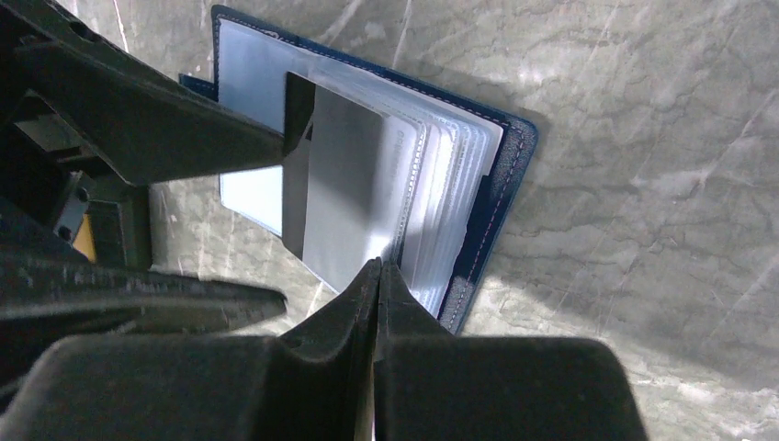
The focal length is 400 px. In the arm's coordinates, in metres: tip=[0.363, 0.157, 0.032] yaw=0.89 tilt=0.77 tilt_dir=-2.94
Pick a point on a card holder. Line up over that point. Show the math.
Card holder: pixel (502, 179)
Spot straight below the gripper: (414, 246)
Error right in the picture ~ 0.034 m
Error up in the picture ~ 0.037 m
Picture right, in the arm's axes = (cos(yaw), sin(yaw)) = (cos(0.89), sin(0.89)) = (0.629, 0.777)
Picture up, in the arm's axes = (-sin(yaw), cos(yaw)) = (-0.777, 0.629)
Move = error right * picture right + error up * picture up = 0.034 * (0.629, 0.777) + 0.037 * (-0.777, 0.629) = (-0.007, 0.050) m
Target = tip + move = (0.363, 0.157) + (-0.007, 0.050) = (0.356, 0.207) m
Distance to move = sqrt((-0.007)**2 + 0.050**2) = 0.050 m
Lined up to begin with (within 0.02 m)? 0.050 >= 0.02, so no
